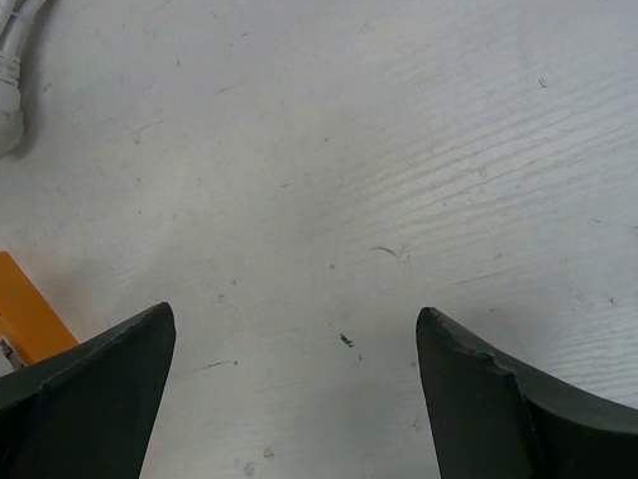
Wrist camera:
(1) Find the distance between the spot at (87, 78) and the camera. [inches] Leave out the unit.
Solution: 11
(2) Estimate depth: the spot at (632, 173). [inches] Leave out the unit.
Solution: 7
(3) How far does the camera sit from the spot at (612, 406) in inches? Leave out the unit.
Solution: 3
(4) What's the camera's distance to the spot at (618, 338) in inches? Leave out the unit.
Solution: 7
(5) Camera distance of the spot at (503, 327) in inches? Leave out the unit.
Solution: 8
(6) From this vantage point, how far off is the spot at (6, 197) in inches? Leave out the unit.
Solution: 12
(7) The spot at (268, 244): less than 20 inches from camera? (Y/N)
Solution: Y
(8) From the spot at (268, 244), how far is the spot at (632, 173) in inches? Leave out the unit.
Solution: 6
